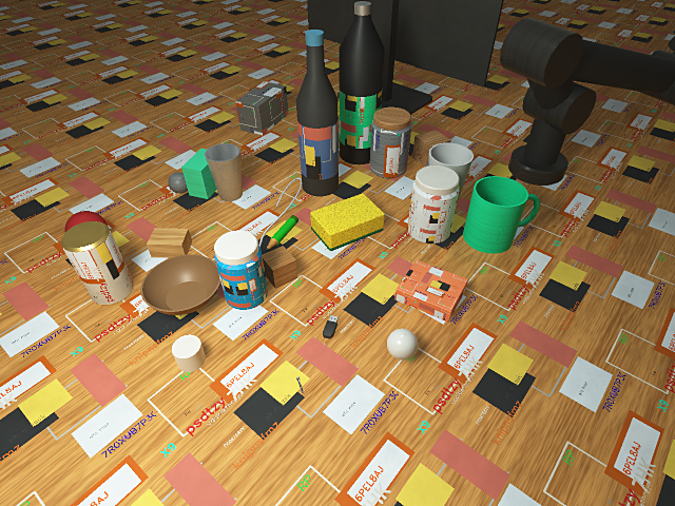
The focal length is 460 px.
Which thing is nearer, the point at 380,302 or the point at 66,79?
the point at 380,302

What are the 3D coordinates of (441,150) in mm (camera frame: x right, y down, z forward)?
(197, -195, 871)

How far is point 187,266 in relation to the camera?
752 mm

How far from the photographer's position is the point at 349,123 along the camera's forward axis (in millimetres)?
951

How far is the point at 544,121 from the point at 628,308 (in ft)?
1.26

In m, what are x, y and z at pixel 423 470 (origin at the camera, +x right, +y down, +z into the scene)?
(0.100, 0.253, 0.534)

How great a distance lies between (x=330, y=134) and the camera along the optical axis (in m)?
0.84

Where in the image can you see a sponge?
[347, 221]

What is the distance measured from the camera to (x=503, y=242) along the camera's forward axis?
0.79m

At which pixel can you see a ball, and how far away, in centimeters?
(177,182), 90.7 centimeters

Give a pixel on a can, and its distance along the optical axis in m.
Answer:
(98, 261), 0.661 m

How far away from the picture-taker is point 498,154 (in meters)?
1.04

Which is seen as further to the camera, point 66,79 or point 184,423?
point 66,79

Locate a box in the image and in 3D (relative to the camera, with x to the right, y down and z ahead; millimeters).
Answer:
(263, 108), at (-174, -339, 1074)

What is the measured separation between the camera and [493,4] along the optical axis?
3.063ft

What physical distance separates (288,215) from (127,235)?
0.975 feet

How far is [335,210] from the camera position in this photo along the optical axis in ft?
2.72

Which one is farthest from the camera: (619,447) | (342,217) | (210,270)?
(342,217)

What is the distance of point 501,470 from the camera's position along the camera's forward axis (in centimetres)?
53.4

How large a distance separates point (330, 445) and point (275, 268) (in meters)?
0.28

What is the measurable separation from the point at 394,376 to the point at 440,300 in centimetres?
13.8
